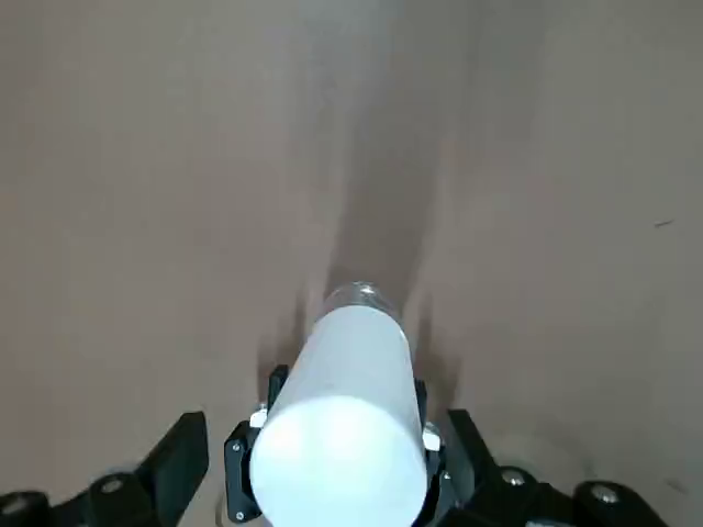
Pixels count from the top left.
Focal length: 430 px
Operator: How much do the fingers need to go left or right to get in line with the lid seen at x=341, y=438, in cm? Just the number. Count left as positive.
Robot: -0.5
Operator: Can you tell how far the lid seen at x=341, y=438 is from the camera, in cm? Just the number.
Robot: 13.2
